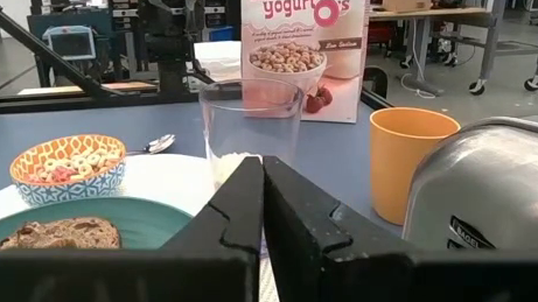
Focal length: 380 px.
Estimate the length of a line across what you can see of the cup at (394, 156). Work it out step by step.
Real size: about 10.1 cm
Endpoints: (371, 194), (422, 110)
Size in the image = sqrt((422 - 371)^2 + (194 - 110)^2) = 98 px
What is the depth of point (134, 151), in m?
0.544
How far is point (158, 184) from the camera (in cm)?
44.5
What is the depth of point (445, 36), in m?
3.518
